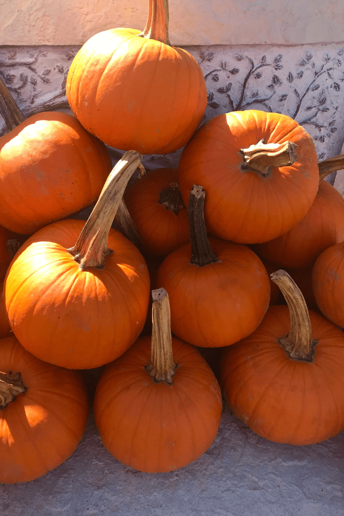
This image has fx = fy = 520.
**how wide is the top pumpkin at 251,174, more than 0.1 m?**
yes

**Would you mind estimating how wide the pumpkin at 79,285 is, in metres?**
0.201

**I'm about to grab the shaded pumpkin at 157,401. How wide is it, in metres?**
0.181

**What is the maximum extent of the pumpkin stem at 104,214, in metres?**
0.178

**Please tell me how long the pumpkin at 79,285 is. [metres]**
0.314

